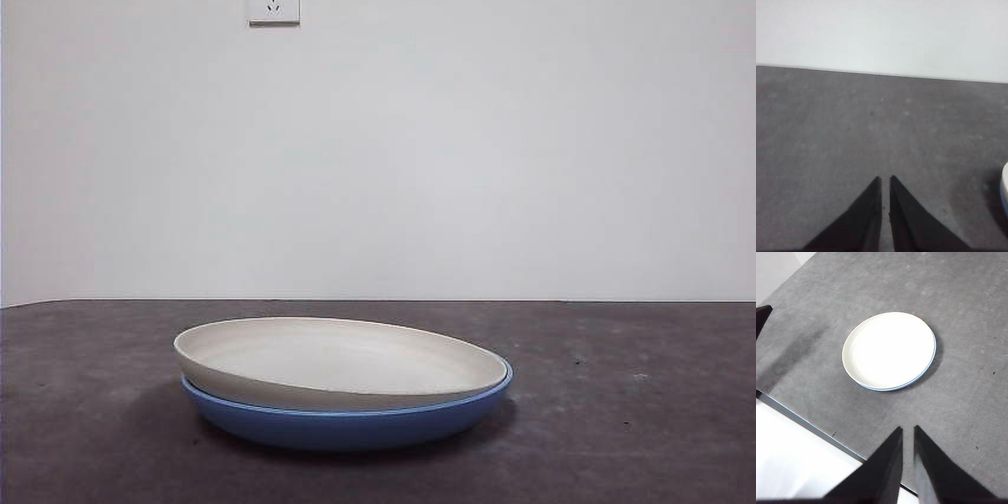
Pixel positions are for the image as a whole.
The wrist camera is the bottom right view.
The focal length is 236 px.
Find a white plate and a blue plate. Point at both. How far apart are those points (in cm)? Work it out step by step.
White plate: pixel (887, 348), depth ~ 53.6 cm
Blue plate: pixel (893, 388), depth ~ 46.3 cm
Difference across the image ~ 8.9 cm
Depth difference = 53.6 - 46.3 = 7.3 cm
Distance = sqrt(difference across the image**2 + depth difference**2) = sqrt(8.9**2 + 7.3**2) = 11.5 cm
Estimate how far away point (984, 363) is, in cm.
46.7
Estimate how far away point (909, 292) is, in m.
0.636
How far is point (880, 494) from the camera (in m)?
0.070
